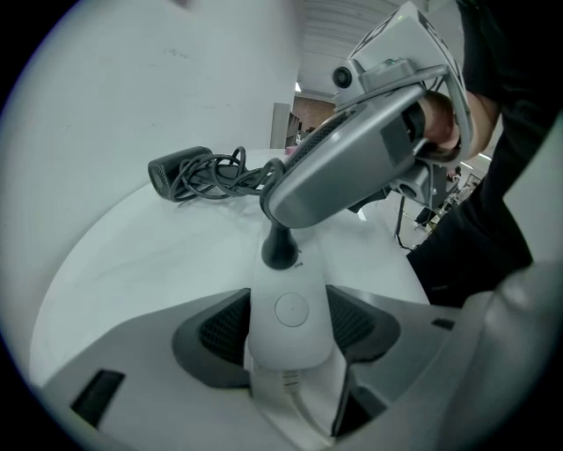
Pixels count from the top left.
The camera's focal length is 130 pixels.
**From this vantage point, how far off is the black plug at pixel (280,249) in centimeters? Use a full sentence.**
The distance between the lens and the black plug at pixel (280,249) is 11.9 cm.

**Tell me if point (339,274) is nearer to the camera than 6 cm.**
No.

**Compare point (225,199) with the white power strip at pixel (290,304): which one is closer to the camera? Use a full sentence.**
Of point (225,199) and the white power strip at pixel (290,304), the lower depth value goes to the white power strip at pixel (290,304).

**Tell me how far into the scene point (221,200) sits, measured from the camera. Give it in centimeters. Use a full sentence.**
From the look of it, point (221,200) is 20.5 cm from the camera.

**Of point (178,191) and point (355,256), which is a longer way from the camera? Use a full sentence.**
From the camera's viewpoint, the farther of point (178,191) and point (355,256) is point (178,191).

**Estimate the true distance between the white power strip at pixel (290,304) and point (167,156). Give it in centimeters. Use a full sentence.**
A straight line from the white power strip at pixel (290,304) to point (167,156) would be 27.3 cm long.

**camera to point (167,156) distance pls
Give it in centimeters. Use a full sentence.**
Measured from the camera, point (167,156) is 16.3 cm away.

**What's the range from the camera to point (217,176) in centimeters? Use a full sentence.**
From the look of it, point (217,176) is 15.7 cm from the camera.

